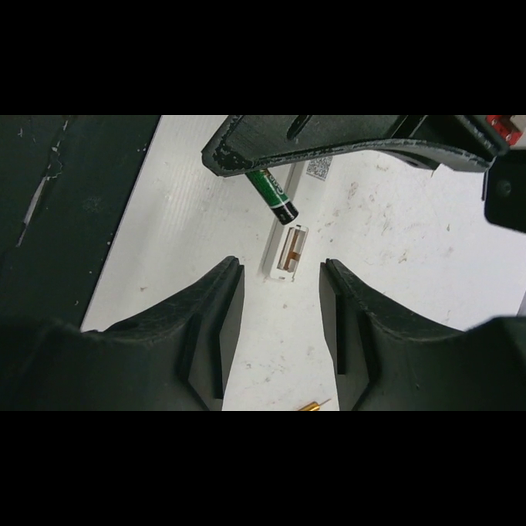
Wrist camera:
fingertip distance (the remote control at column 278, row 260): 21.9 cm
